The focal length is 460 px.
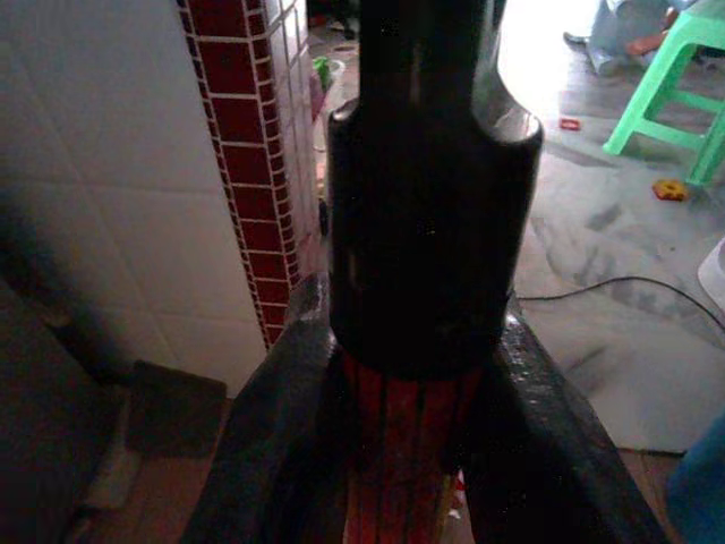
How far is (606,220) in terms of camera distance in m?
1.273

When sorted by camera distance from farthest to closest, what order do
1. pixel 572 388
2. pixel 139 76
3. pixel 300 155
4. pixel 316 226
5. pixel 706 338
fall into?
1. pixel 706 338
2. pixel 316 226
3. pixel 300 155
4. pixel 139 76
5. pixel 572 388

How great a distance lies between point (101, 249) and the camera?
1.968 feet

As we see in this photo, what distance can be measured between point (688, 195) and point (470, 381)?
159.9 cm

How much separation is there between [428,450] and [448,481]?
13mm

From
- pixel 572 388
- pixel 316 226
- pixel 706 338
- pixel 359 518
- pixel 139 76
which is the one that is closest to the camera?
pixel 572 388

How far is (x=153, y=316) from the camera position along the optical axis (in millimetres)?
704

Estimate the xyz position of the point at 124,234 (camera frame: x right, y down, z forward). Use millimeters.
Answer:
(-298, -47, 570)

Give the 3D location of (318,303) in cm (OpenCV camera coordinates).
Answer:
(-0.7, 0.5, 7.5)

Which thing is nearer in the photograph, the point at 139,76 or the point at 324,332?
the point at 324,332

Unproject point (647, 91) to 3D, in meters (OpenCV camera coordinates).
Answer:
(0.834, -0.537, 1.361)

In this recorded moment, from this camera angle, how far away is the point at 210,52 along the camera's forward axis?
38.1cm

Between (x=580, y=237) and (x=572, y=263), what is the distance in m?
0.111

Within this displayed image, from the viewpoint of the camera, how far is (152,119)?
1.460 ft

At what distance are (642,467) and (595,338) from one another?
27.1 centimetres

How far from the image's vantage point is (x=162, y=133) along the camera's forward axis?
0.453 metres

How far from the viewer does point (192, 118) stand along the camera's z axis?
0.435 m

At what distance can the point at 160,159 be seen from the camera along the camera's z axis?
47.7 cm

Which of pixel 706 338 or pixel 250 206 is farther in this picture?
pixel 706 338

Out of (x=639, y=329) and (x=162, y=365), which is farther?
(x=639, y=329)

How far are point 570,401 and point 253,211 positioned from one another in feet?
1.539

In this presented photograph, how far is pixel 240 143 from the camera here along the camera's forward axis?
44.0 centimetres

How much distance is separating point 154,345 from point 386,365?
2.649ft
